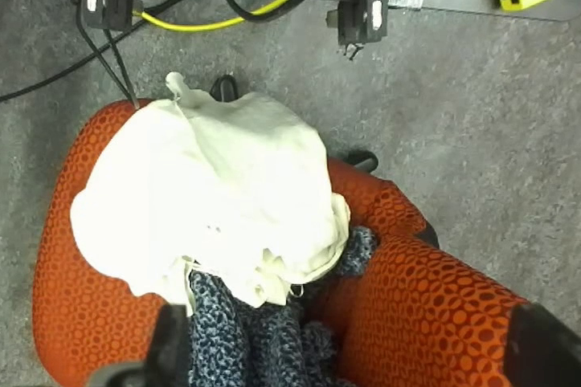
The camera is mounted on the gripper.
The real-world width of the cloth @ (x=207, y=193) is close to 34.5 centimeters.
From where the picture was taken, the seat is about 56.8 centimeters away.
